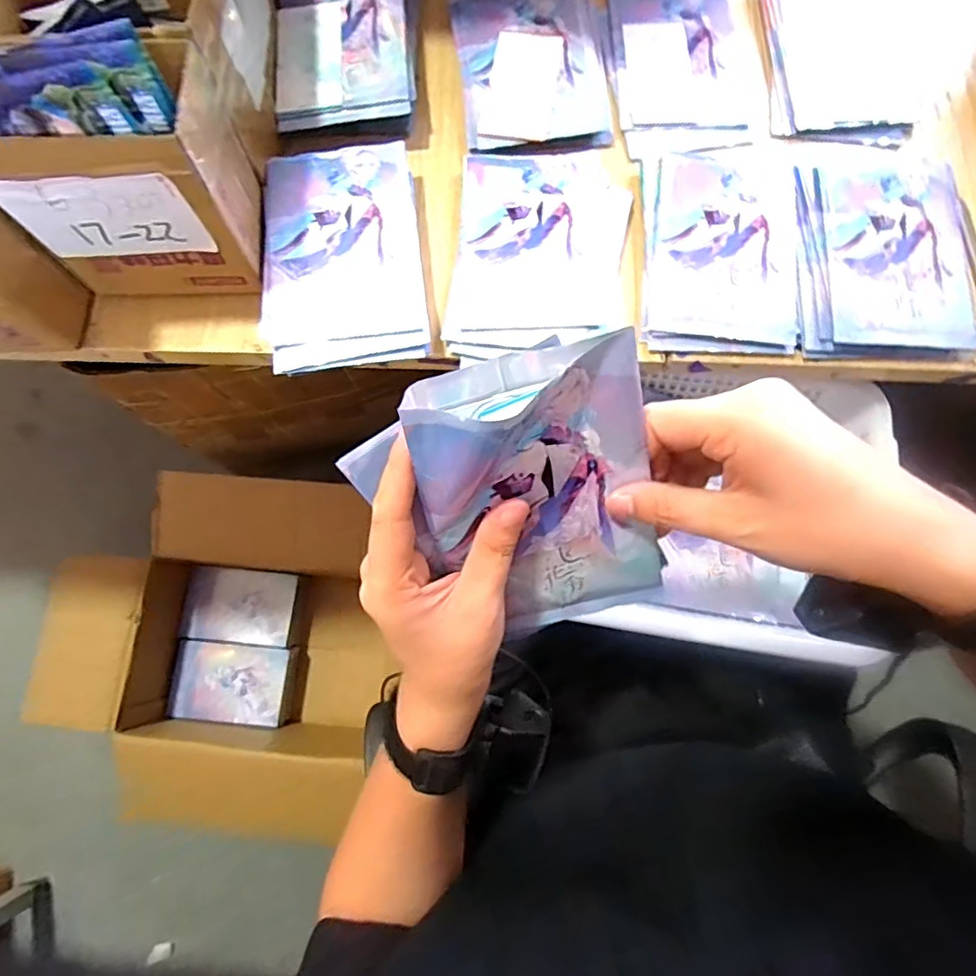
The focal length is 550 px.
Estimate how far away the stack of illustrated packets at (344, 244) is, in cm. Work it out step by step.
Edge pixels: (344, 147), (344, 366)
True size ≈ 18.3 cm
Size in pixels = 366 - 147 = 219 px
Depth = focal length · true size / size in pixels = 550 · 18.3 / 219 = 46.0 cm
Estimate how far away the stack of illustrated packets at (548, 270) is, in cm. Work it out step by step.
Edge pixels: (482, 154), (482, 360)
True size ≈ 17.7 cm
Size in pixels = 360 - 154 = 206 px
Depth = focal length · true size / size in pixels = 550 · 17.7 / 206 = 47.3 cm
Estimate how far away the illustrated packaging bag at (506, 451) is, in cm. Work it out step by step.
Edge pixels: (512, 352), (558, 621)
True size ≈ 13.9 cm
Size in pixels = √((558 - 512)² + (621 - 352)²) = 273 px
Depth = focal length · true size / size in pixels = 550 · 13.9 / 273 = 28.0 cm
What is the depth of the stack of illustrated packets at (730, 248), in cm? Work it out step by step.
Edge pixels: (723, 149), (722, 353)
True size ≈ 17.5 cm
Size in pixels = √((723 - 722)² + (353 - 149)²) = 204 px
Depth = focal length · true size / size in pixels = 550 · 17.5 / 204 = 47.2 cm
